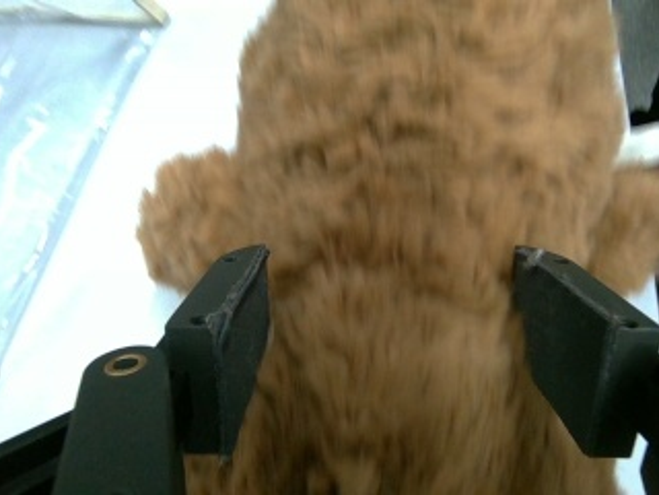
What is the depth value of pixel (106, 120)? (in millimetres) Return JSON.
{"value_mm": 278}
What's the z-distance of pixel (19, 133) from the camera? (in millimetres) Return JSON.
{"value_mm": 283}
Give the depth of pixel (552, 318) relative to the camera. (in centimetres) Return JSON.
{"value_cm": 7.5}
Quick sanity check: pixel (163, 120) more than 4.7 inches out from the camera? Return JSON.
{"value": true}
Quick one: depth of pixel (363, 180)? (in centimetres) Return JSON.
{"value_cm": 10.0}
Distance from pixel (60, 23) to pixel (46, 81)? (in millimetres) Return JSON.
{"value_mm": 53}
